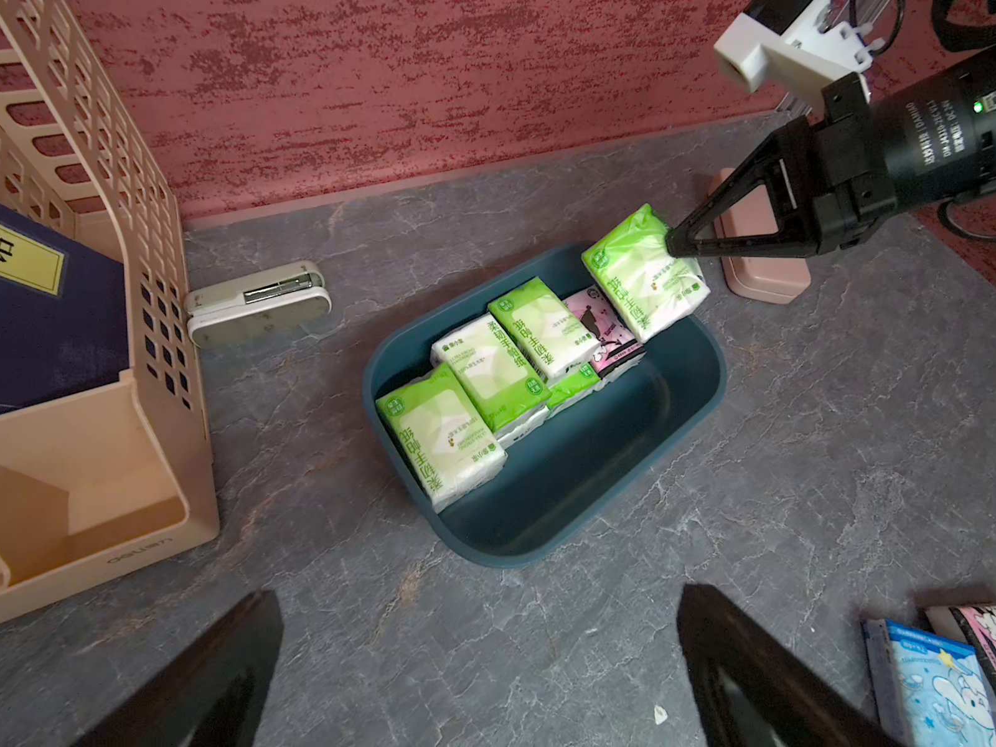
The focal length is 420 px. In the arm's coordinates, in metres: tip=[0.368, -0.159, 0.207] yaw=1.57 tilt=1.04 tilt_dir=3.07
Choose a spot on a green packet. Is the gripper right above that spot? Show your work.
Green packet: at (454, 452)
Spot straight below the gripper: (445, 637)
Offset right in the picture ≈ -0.001 m
Offset up in the picture ≈ 0.088 m
Picture right, in the arm's axes = (cos(yaw), sin(yaw)) = (cos(1.57), sin(1.57)) = (0.001, 1.000)
Picture up, in the arm's axes = (-sin(yaw), cos(yaw)) = (-1.000, 0.001)
Move = offset right * picture right + offset up * picture up = -0.001 * (0.001, 1.000) + 0.088 * (-1.000, 0.001) = (-0.088, -0.001) m
Target = tip + move = (0.368, -0.159) + (-0.088, -0.001) = (0.280, -0.160) m
Distance to move = sqrt((-0.088)^2 + (-0.001)^2) = 0.088 m
Lined up (within 0.02 m)? 0.088 >= 0.02, so no
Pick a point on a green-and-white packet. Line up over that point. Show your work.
Green-and-white packet: at (549, 333)
Spot straight below the gripper: (445, 637)
Offset right in the picture ≈ 0.066 m
Offset up in the picture ≈ 0.178 m
Picture right, in the arm's axes = (cos(yaw), sin(yaw)) = (cos(1.57), sin(1.57)) = (0.001, 1.000)
Picture up, in the arm's axes = (-sin(yaw), cos(yaw)) = (-1.000, 0.001)
Move = offset right * picture right + offset up * picture up = 0.066 * (0.001, 1.000) + 0.178 * (-1.000, 0.001) = (-0.178, 0.066) m
Target = tip + move = (0.368, -0.159) + (-0.178, 0.066) = (0.190, -0.093) m
Distance to move = sqrt((-0.178)^2 + 0.066^2) = 0.190 m
Lined up before the move (within 0.02 m)? 0.190 >= 0.02, so no
